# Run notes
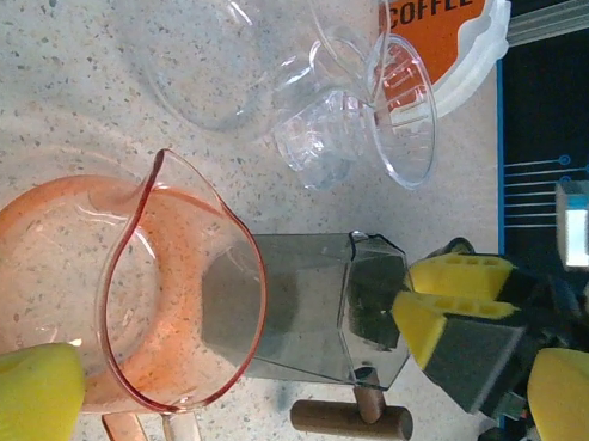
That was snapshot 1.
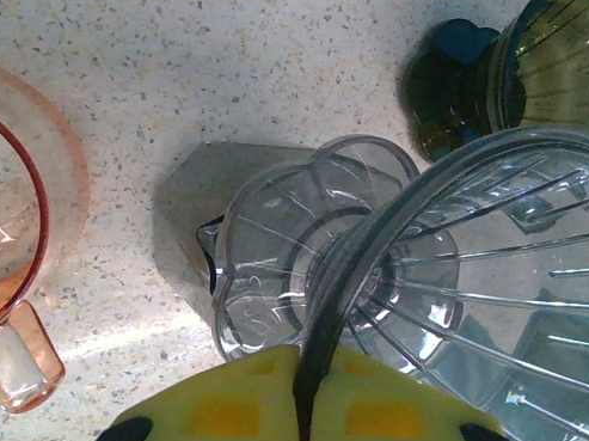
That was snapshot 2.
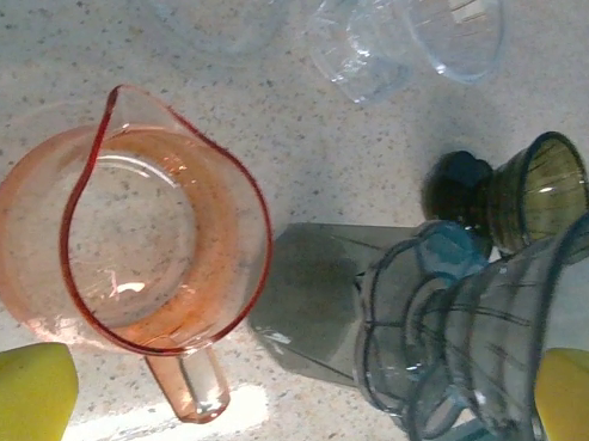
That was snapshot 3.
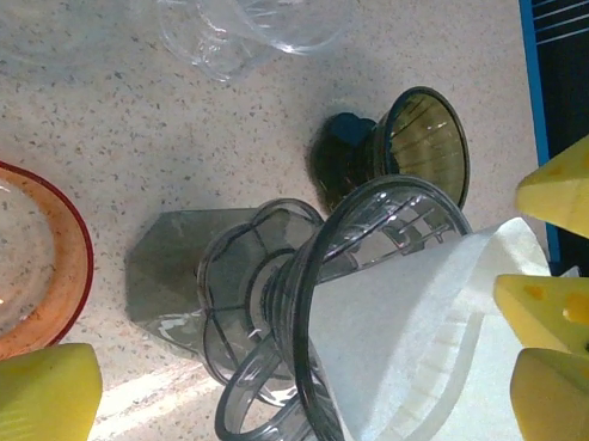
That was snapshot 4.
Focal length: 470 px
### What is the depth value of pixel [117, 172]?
About 27.3 centimeters.

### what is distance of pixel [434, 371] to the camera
About 17.2 centimeters.

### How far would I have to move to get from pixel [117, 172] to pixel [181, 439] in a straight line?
About 17.0 centimeters.

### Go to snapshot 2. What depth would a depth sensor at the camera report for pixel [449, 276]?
About 15.5 centimeters.

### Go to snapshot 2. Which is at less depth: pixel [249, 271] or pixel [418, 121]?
Pixel [249, 271].

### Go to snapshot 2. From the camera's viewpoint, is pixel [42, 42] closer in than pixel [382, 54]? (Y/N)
Y.

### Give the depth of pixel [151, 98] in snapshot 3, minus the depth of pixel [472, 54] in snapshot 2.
-4.4 centimeters.

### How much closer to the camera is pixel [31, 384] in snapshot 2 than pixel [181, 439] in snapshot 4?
14.5 centimeters.

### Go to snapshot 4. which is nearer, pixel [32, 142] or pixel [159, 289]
Pixel [32, 142].

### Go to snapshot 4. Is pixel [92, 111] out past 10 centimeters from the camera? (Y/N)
Y.

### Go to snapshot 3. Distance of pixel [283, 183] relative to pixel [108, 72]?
About 11.6 centimeters.

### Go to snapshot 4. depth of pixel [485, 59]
About 56.2 centimeters.

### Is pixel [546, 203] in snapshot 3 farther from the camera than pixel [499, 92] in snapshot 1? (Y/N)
N.

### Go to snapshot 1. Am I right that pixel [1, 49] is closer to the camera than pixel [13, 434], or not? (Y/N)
N.

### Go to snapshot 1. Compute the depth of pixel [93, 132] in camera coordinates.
About 22.9 centimeters.

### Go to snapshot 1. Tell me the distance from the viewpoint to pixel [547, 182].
About 78.2 centimeters.

